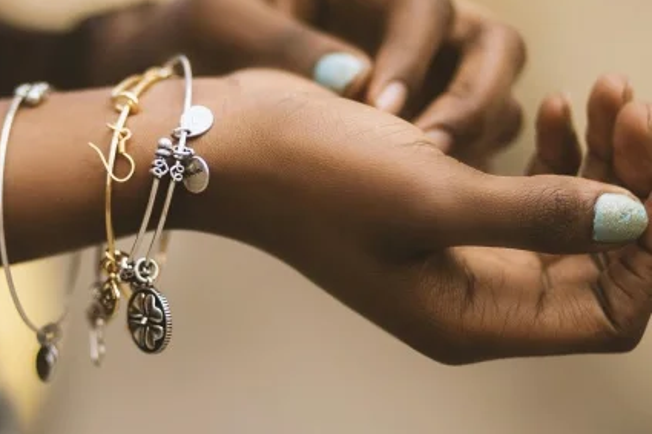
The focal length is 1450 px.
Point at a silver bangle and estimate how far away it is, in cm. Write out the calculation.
Location: (194, 181)
Endpoints: (138, 347), (190, 65)
Size in the image = sqrt((190 - 138)^2 + (347 - 65)^2) = 287 px
True size: about 7.4 cm
Depth = focal length * true size / size in the image = 1450 * 7.4 / 287 = 37.4 cm
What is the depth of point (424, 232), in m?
0.342
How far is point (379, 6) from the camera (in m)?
0.446
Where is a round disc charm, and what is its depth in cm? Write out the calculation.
Location: (149, 319)
Endpoints: (144, 286), (154, 351)
Size in the image = sqrt((154 - 144)^2 + (351 - 286)^2) = 66 px
True size: about 1.7 cm
Depth = focal length * true size / size in the image = 1450 * 1.7 / 66 = 37.3 cm
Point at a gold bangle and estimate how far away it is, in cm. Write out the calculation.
Location: (111, 253)
Endpoints: (92, 361), (135, 75)
Size in the image = sqrt((135 - 92)^2 + (361 - 75)^2) = 289 px
True size: about 7.8 cm
Depth = focal length * true size / size in the image = 1450 * 7.8 / 289 = 39.1 cm
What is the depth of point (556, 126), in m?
0.403
